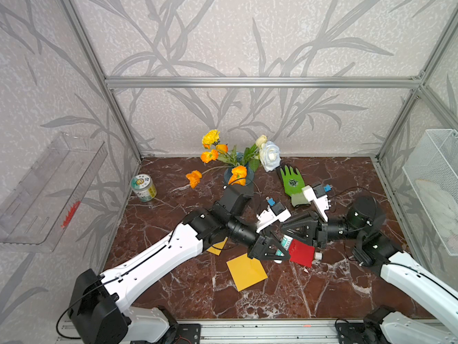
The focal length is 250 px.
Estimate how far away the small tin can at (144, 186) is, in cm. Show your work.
Edge pixels: (135, 174), (152, 198)
Actual size ≈ 11.9 cm
Size in the image = √((152 − 135)² + (198 − 174)²) = 29 px
Distance = focal length × actual size / size in the image = 250 × 11.9 / 29 = 102.6 cm
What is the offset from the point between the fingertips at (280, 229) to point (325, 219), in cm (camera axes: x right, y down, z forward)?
10.3, -2.9, -2.8
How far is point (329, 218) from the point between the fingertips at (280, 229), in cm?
11.9
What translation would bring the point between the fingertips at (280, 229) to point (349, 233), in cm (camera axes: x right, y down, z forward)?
15.9, 0.5, -2.6
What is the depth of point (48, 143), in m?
0.724
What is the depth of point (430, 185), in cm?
84.1
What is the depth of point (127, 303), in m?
0.428
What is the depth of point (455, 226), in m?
0.753
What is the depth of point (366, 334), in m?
0.681
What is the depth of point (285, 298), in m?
0.824
